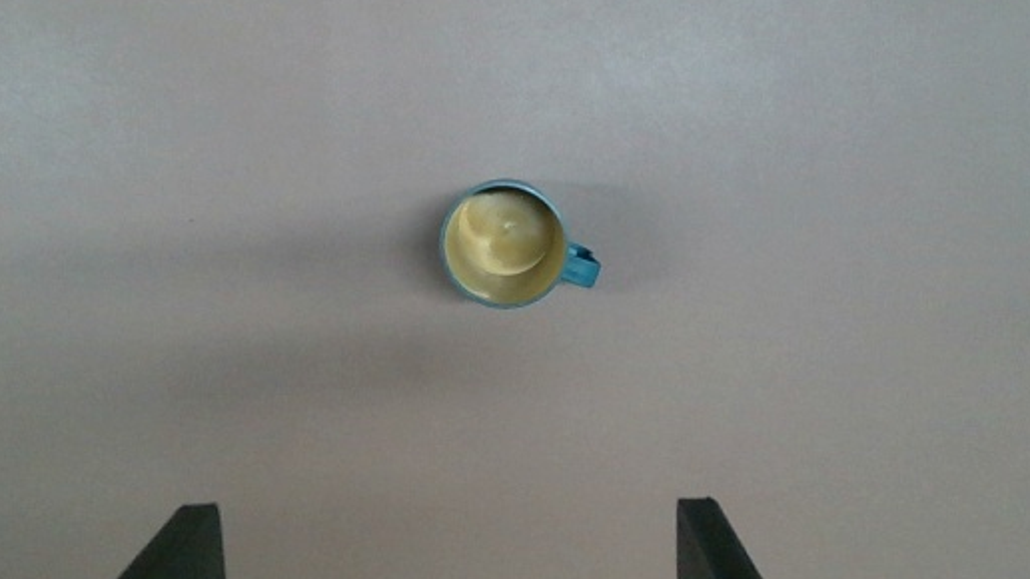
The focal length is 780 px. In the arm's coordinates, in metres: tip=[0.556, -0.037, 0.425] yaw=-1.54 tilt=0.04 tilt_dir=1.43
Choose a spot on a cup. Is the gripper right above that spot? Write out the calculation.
Cup: pixel (510, 252)
Going straight down, the gripper lands at: (508, 247)
Gap right in the picture ≈ 0.001 m
Gap up in the picture ≈ -0.004 m
Picture right, in the arm's axes = (cos(yaw), sin(yaw)) = (cos(-1.54), sin(-1.54)) = (0.031, -1.000)
Picture up, in the arm's axes = (-sin(yaw), cos(yaw)) = (1.000, 0.031)
Move = gap right × picture right + gap up × picture up = 0.001 × (0.031, -1.000) + (-0.004) × (1.000, 0.031) = (-0.004, -0.001) m
Target = tip + move = (0.556, -0.037) + (-0.004, -0.001) = (0.552, -0.038) m
Distance to move = √((-0.004)² + (-0.001)²) = 0.004 m
Lined up (within 0.02 m)? 0.004 < 0.02, so yes
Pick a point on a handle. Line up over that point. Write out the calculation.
Handle: pixel (581, 272)
Going straight down, the gripper lands at: (508, 247)
Gap right in the picture ≈ 0.055 m
Gap up in the picture ≈ -0.016 m
Picture right, in the arm's axes = (cos(yaw), sin(yaw)) = (cos(-1.54), sin(-1.54)) = (0.031, -1.000)
Picture up, in the arm's axes = (-sin(yaw), cos(yaw)) = (1.000, 0.031)
Move = gap right × picture right + gap up × picture up = 0.055 × (0.031, -1.000) + (-0.016) × (1.000, 0.031) = (-0.014, -0.055) m
Target = tip + move = (0.556, -0.037) + (-0.014, -0.055) = (0.542, -0.092) m
Distance to move = √((-0.014)² + (-0.055)²) = 0.057 m
Already lined up (within 0.02 m)? 0.057 ≥ 0.02, so no
